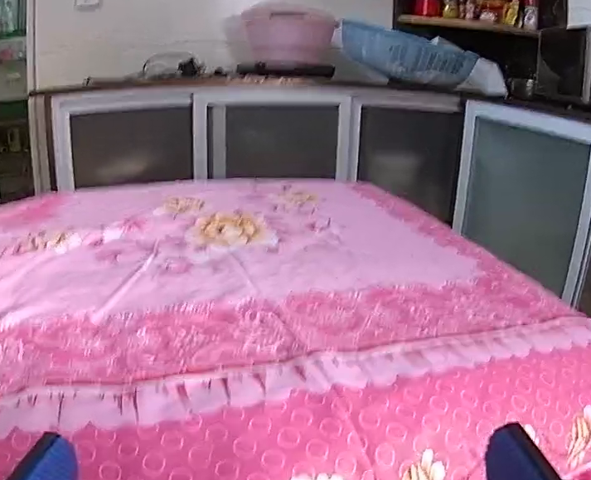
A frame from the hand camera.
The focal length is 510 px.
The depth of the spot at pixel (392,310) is 0.509 meters.
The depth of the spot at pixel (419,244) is 0.709 meters.
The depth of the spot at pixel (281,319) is 0.471 meters.
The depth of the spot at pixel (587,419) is 0.372 meters.
